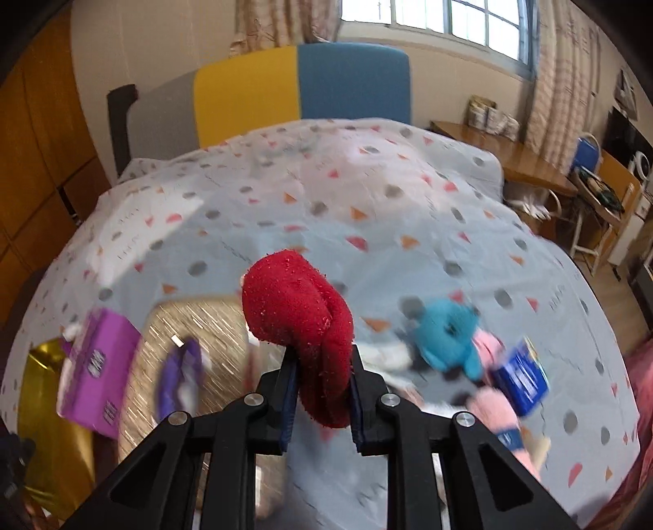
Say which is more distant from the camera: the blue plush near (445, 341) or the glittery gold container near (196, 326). The blue plush.
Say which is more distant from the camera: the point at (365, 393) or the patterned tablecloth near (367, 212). The patterned tablecloth near (367, 212).
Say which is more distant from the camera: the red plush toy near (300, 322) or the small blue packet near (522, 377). The small blue packet.
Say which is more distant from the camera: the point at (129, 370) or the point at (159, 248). The point at (159, 248).
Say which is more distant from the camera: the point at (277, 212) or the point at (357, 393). The point at (277, 212).
